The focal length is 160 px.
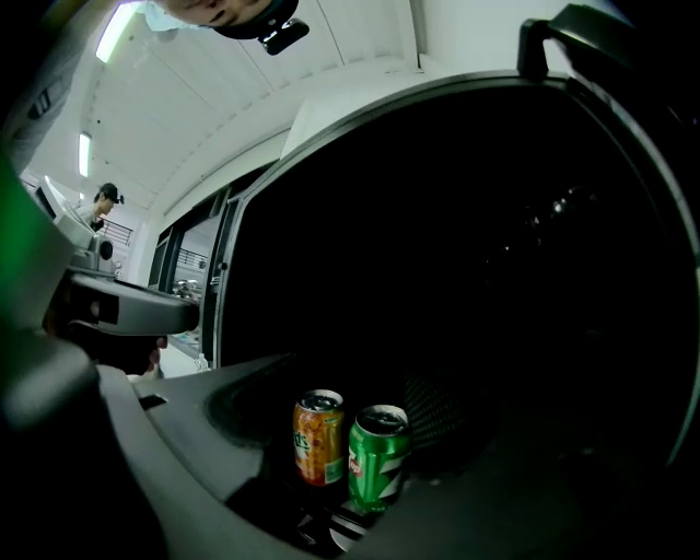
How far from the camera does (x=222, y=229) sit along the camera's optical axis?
1247 millimetres

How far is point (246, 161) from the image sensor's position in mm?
1300

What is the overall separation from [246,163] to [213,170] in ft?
2.832

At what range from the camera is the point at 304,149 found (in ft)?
0.410

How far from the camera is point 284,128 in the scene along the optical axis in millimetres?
1199

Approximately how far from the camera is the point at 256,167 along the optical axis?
3.914ft

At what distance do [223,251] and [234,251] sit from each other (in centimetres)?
138.3

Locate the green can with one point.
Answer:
(378, 456)

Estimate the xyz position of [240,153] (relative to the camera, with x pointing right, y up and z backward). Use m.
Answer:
(-1.248, 1.412, -1.408)

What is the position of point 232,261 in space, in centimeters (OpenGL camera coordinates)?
(-13.1, 1.7, -16.1)

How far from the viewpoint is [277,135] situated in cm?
124.7

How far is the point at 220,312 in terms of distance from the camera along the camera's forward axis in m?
0.152

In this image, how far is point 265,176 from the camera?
0.160 meters

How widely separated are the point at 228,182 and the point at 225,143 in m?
0.558

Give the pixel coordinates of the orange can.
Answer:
[318, 438]
